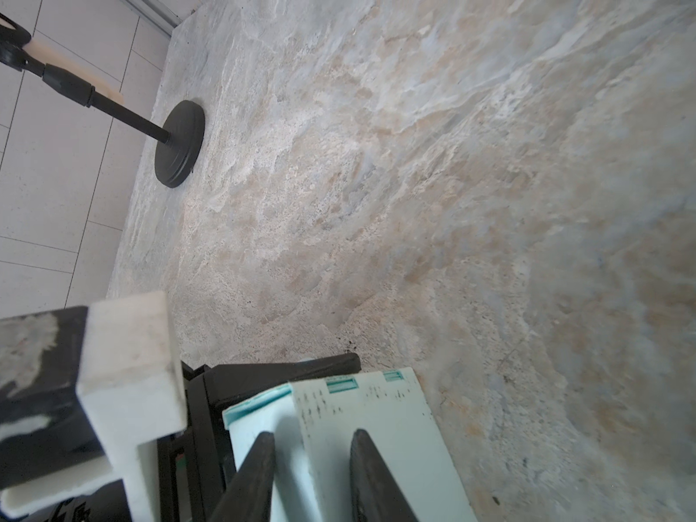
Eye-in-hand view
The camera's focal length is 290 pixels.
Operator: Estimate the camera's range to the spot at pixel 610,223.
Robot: That's 146 millimetres.
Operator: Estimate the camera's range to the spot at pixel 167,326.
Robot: That's 67 millimetres.
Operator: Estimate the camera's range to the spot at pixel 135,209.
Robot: That's 472 millimetres.
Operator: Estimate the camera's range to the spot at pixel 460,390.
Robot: That's 159 millimetres.
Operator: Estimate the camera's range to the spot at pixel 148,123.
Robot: That's 365 millimetres.
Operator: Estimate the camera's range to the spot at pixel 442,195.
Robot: That's 188 millimetres.
